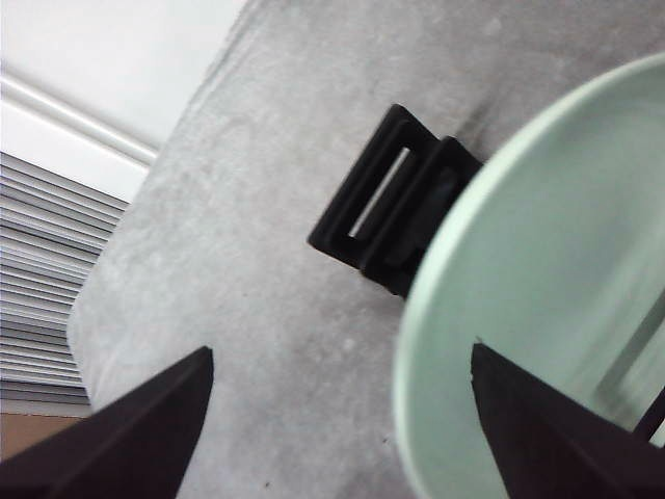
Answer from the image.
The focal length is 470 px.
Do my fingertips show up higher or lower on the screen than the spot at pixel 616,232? lower
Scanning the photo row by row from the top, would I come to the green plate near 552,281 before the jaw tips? yes
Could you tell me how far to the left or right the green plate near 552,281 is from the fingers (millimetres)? right: 77 millimetres
